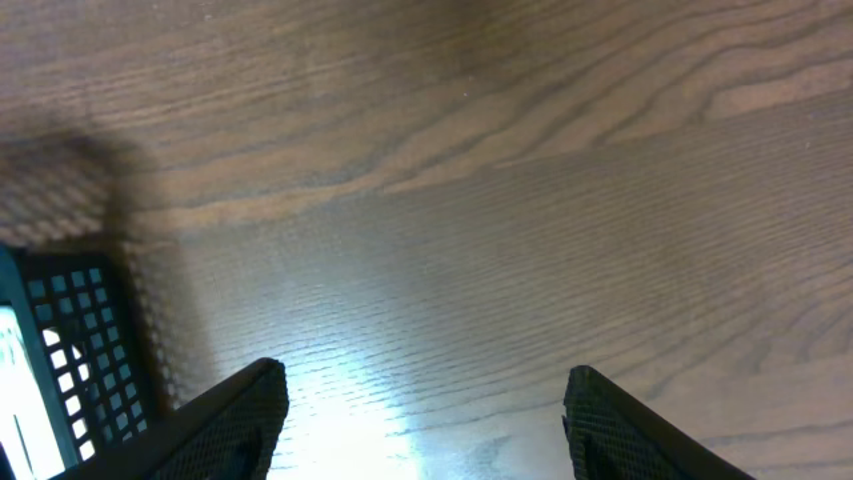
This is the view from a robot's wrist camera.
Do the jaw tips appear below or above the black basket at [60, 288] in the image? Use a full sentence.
The jaw tips appear below the black basket at [60, 288] in the image.
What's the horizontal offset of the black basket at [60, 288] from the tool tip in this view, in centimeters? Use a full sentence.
The lateral move that lines the hand up with the black basket at [60, 288] is 19.1 cm to the left.
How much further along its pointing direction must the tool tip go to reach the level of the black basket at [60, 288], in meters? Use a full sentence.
Ignoring sideways offset, the black basket at [60, 288] is ahead of the fingertips along the tool axis by 0.120 m.
